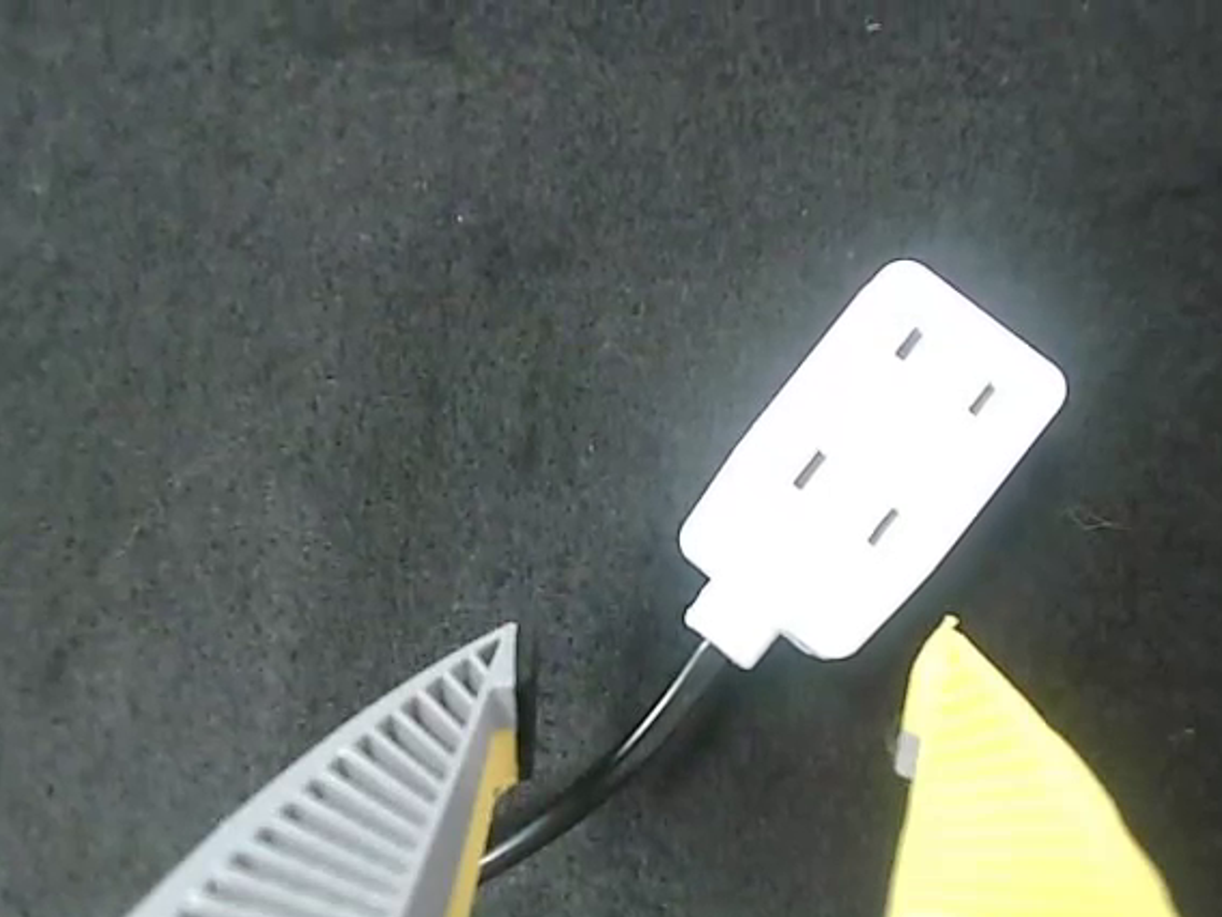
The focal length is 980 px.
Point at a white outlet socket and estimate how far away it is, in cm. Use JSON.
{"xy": [874, 494], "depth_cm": 12.8}
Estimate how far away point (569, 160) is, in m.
0.152
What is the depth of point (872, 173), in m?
0.148
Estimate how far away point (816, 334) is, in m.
0.148
